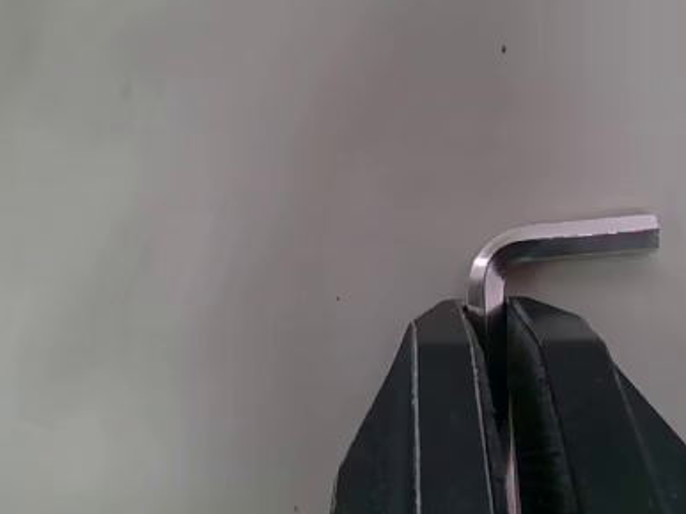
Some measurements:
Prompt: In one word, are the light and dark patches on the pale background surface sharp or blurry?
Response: Blurry

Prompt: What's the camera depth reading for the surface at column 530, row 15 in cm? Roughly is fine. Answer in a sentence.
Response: I'd say 11 centimeters.

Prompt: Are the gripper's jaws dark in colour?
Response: Yes, the gripper's jaws are dark.

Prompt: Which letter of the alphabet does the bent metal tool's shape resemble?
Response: The letter L

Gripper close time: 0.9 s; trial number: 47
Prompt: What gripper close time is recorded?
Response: 0.9 s

